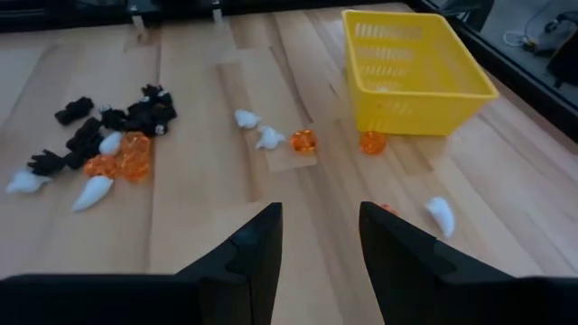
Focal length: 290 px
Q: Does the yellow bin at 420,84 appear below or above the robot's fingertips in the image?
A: above
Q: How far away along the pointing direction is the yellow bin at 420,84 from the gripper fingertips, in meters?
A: 0.244 m
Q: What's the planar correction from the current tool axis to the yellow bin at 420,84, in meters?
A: 0.133 m to the right / 0.024 m up
